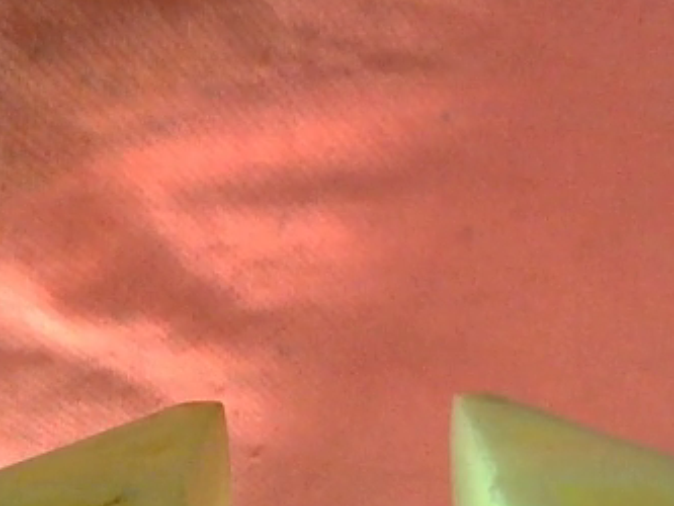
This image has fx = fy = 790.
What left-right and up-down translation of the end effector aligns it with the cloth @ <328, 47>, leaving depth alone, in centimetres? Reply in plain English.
0.1 cm left and 3.0 cm up, then it's aligned.

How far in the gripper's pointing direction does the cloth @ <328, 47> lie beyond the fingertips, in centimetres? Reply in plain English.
About 5.6 cm along the axis.

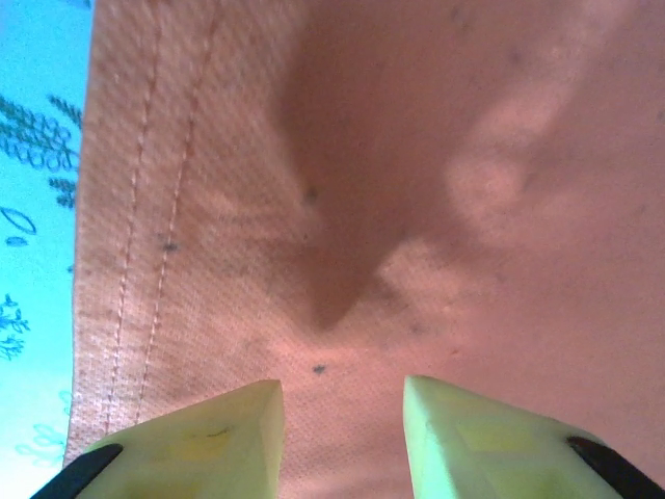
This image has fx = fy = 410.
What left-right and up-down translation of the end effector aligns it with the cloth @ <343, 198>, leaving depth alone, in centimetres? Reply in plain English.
0.0 cm left and 4.3 cm up, then it's aligned.

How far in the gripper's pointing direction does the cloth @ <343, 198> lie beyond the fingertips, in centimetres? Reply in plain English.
About 1.6 cm along the axis.

